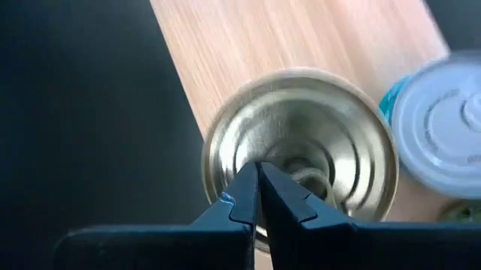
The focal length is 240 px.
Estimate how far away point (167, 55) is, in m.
0.254
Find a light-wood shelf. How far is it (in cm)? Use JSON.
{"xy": [301, 37], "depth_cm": 19.2}
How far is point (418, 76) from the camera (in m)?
0.149
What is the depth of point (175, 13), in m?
0.213
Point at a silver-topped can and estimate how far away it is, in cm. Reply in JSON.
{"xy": [440, 128], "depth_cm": 14.7}
